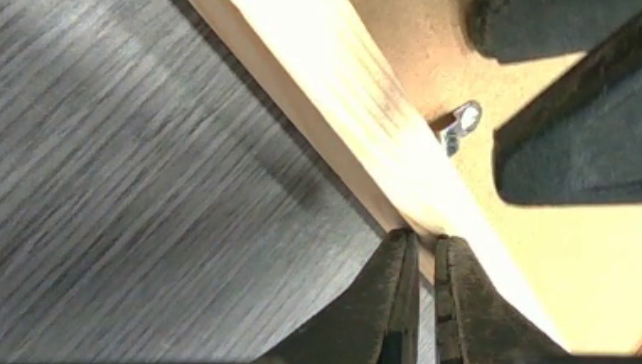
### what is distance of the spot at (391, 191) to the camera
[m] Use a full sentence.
The z-distance from the camera to the spot at (391, 191) is 0.131 m.

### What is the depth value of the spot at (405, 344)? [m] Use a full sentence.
The spot at (405, 344) appears at a camera distance of 0.107 m.

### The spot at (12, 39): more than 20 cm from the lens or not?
no

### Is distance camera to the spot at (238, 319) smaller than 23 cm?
yes

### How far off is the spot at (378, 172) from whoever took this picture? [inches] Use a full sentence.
The spot at (378, 172) appears at a camera distance of 5.0 in.

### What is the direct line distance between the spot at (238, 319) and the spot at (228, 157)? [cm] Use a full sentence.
As the crow flies, the spot at (238, 319) to the spot at (228, 157) is 3.7 cm.

